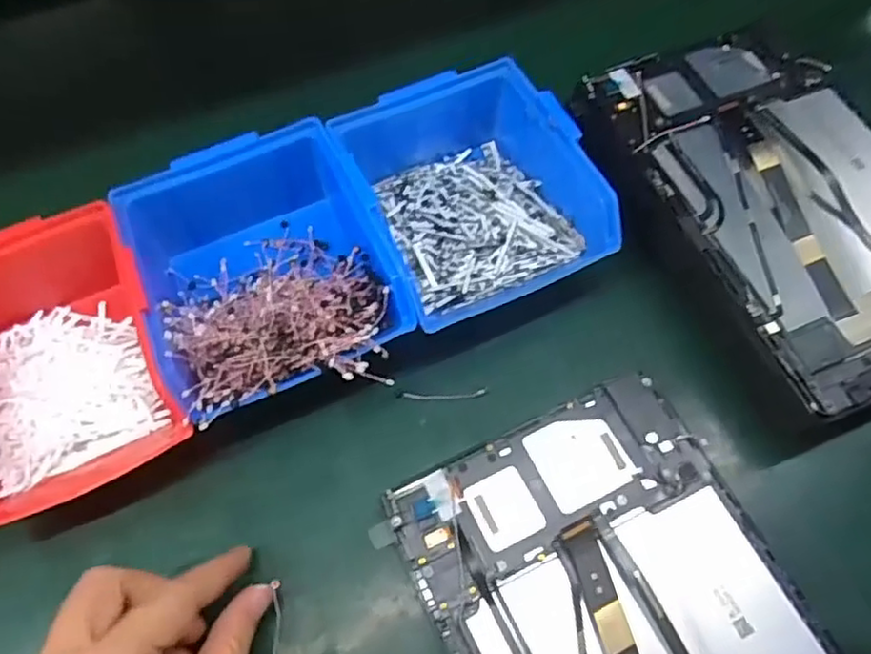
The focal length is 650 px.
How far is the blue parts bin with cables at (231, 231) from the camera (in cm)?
34.8
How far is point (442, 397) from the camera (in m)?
0.35
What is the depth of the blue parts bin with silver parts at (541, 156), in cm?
37.5
